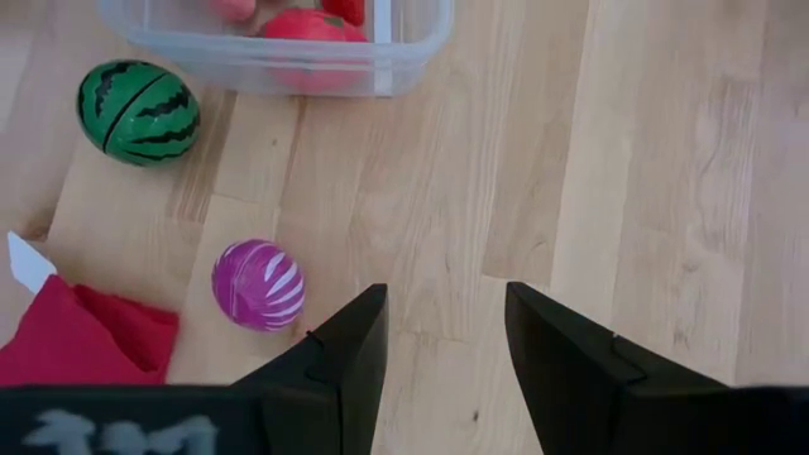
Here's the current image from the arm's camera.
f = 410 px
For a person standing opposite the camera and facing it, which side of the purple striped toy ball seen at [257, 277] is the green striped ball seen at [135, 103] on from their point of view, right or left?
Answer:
Right.
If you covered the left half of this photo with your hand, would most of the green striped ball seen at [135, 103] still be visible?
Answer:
No.
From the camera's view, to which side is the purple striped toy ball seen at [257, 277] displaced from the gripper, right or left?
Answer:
Left.
